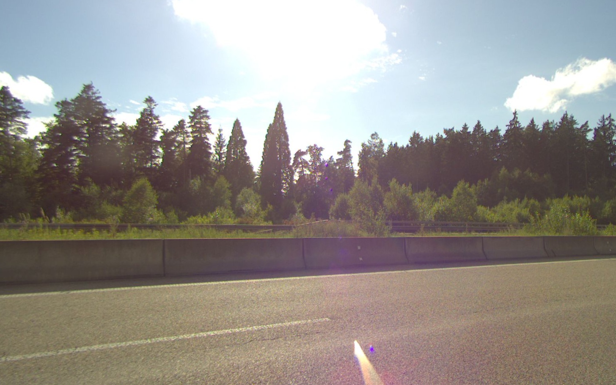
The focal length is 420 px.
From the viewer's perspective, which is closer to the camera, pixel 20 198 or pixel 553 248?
pixel 553 248

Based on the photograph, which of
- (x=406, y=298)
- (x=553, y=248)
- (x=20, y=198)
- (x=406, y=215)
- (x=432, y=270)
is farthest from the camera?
(x=20, y=198)

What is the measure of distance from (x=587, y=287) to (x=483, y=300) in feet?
10.8

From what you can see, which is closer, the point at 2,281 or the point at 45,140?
the point at 2,281

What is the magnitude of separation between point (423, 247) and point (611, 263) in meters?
6.26

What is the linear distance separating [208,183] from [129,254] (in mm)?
62038

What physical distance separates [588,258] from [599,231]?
4.94m

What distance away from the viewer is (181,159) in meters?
79.1

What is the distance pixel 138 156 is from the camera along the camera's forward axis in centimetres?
7463

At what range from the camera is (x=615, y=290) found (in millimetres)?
8169

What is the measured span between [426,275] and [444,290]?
6.40ft

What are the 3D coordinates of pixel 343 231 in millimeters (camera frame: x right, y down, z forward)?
(1084, 1129, 12378)

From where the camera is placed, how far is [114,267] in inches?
357

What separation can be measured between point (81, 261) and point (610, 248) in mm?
20466

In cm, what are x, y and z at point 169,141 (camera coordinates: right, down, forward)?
(-2334, -821, 7322)

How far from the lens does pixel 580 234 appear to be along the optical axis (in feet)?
56.1

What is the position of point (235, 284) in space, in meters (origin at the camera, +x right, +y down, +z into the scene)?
(-1.41, 1.75, 8.21)

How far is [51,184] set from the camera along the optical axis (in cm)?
6804

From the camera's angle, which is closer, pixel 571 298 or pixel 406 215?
pixel 571 298

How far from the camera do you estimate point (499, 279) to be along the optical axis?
367 inches

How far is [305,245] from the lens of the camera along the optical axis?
1131cm

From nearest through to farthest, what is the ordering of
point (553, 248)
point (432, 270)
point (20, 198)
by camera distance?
point (432, 270) → point (553, 248) → point (20, 198)

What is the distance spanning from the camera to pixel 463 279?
366 inches
